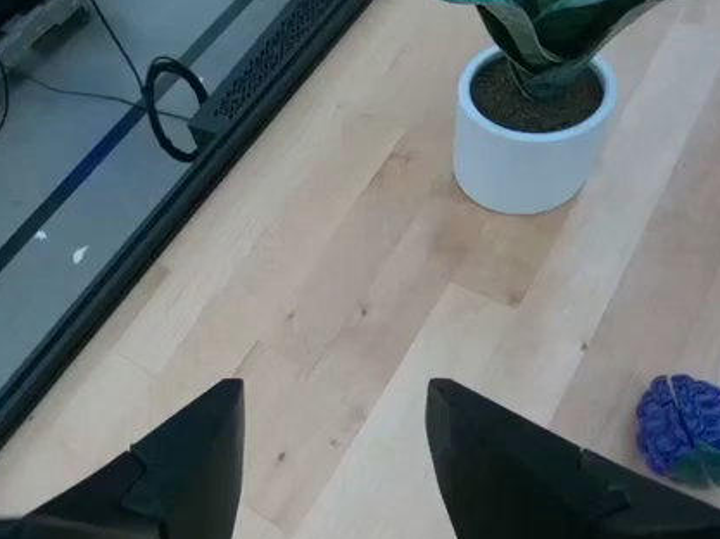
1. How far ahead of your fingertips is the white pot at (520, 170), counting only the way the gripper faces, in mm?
Approx. 270 millimetres.
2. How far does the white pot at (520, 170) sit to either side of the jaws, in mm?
It's 137 millimetres right.
